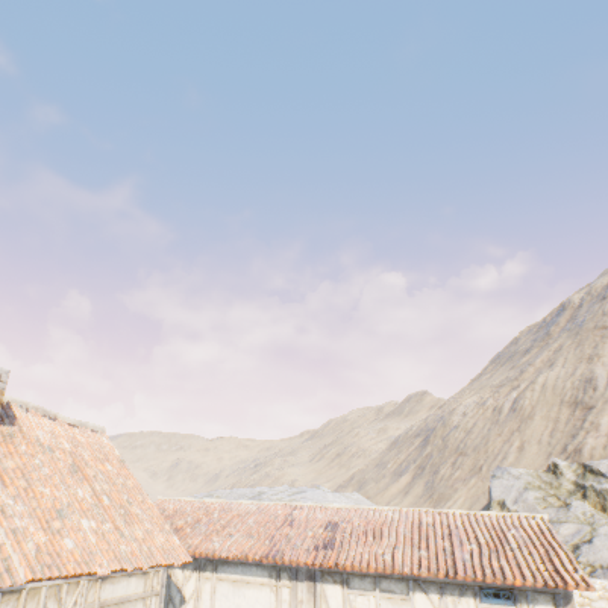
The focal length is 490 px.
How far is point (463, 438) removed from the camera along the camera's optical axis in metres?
59.9

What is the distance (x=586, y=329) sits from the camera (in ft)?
222

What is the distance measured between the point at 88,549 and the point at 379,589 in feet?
24.2

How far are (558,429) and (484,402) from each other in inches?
613

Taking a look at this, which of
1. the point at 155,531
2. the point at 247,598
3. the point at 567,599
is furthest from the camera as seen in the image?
the point at 247,598

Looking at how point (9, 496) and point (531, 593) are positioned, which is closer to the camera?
point (9, 496)

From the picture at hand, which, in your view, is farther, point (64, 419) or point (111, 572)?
point (64, 419)

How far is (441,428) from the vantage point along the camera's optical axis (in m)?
67.2

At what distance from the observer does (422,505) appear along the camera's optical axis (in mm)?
50945

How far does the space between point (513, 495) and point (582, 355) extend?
43703 millimetres

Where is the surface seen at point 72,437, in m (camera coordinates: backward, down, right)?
(-10.68, 3.18, -5.52)

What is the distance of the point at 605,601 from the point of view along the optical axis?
13670 millimetres

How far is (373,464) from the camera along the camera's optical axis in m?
76.5

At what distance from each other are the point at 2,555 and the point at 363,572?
346 inches

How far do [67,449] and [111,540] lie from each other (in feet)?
8.42

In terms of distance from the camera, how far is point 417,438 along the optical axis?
240 feet

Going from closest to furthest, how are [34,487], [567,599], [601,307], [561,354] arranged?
[34,487] → [567,599] → [561,354] → [601,307]

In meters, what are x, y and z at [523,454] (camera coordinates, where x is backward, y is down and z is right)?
(-49.28, 14.42, 20.25)

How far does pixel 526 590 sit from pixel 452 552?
62.7 inches

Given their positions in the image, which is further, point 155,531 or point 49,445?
point 155,531

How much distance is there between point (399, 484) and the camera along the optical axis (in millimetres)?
60216

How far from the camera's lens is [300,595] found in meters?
12.3

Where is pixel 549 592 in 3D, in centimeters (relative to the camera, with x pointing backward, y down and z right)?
(-1132, 632, 522)
